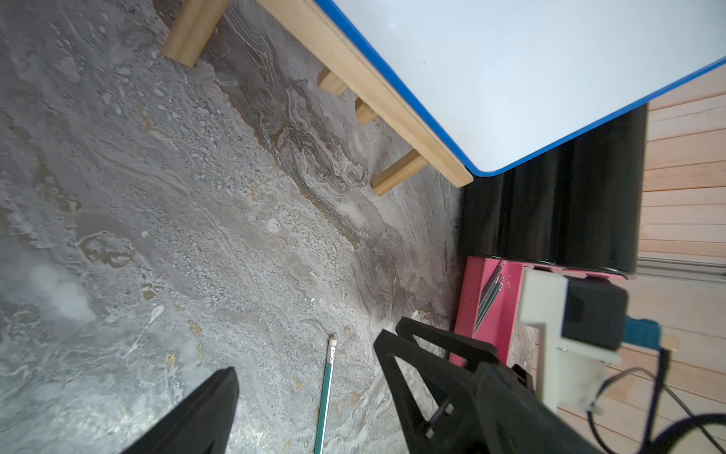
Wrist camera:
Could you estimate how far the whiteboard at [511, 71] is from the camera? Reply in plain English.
Seen from the camera, the whiteboard at [511, 71] lies at a depth of 0.139 m.
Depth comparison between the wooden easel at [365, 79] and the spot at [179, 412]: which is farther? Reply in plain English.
As for the wooden easel at [365, 79] and the spot at [179, 412], the farther away is the wooden easel at [365, 79].
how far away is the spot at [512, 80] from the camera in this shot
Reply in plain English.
In this image, the depth of the spot at [512, 80] is roughly 0.144 m.
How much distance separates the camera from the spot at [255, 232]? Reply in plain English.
The depth at the spot at [255, 232] is 0.186 m.
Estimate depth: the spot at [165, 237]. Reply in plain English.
The depth at the spot at [165, 237] is 0.151 m.
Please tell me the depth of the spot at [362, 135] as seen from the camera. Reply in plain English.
From where the picture was taken, the spot at [362, 135] is about 0.251 m away.
